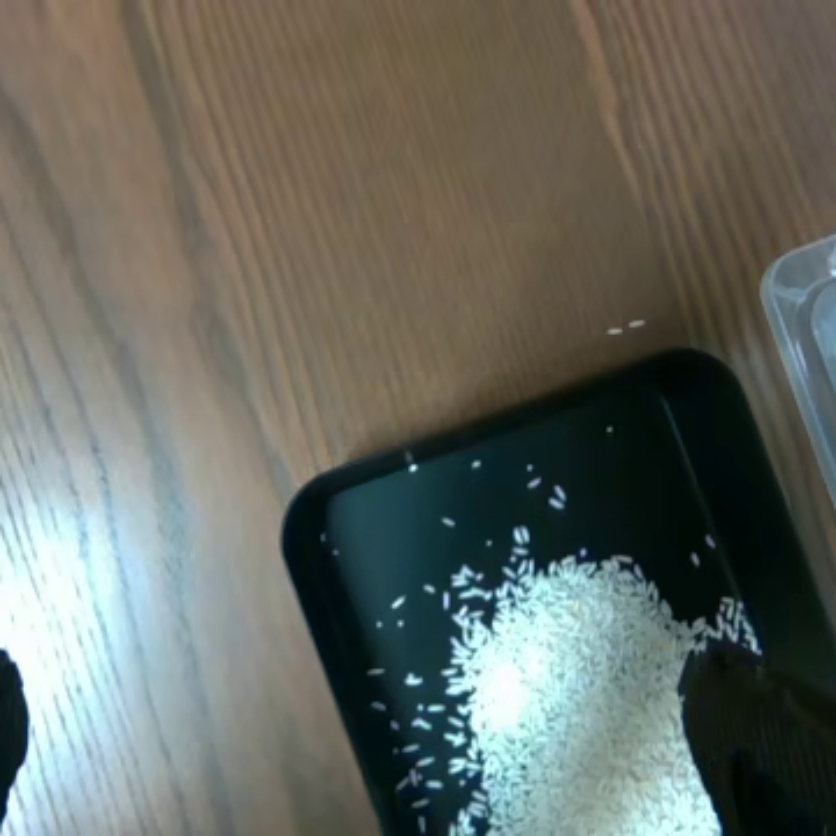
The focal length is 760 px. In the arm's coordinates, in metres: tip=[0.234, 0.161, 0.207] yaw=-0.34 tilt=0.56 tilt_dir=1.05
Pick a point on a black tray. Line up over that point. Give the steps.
Black tray: pixel (639, 440)
Spot straight below the gripper: (289, 550)
Offset right in the picture ≈ 0.149 m
Offset up in the picture ≈ 0.046 m
Picture right, in the arm's axes = (cos(yaw), sin(yaw)) = (cos(-0.34), sin(-0.34)) = (0.943, -0.333)
Picture up, in the arm's axes = (-sin(yaw), cos(yaw)) = (0.333, 0.943)
Move = offset right × picture right + offset up × picture up = 0.149 × (0.943, -0.333) + 0.046 × (0.333, 0.943) = (0.156, -0.006) m
Goal = tip + move = (0.234, 0.161) + (0.156, -0.006) = (0.390, 0.155) m
Distance to move = √(0.156² + (-0.006)²) = 0.156 m
Already lined up (within 0.02 m)? 0.156 ≥ 0.02, so no
